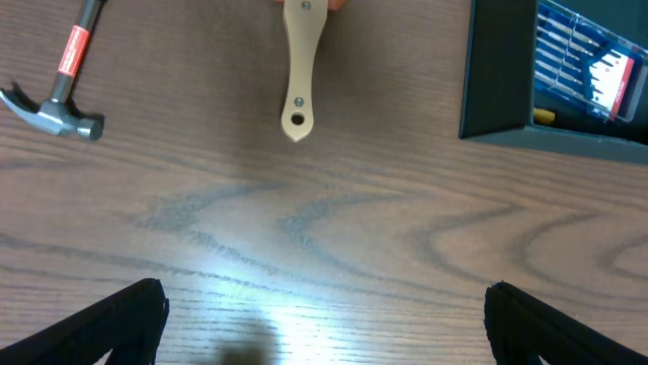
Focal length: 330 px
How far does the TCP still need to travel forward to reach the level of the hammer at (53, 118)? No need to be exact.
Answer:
0.15 meters
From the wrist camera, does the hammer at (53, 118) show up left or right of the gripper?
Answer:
Left
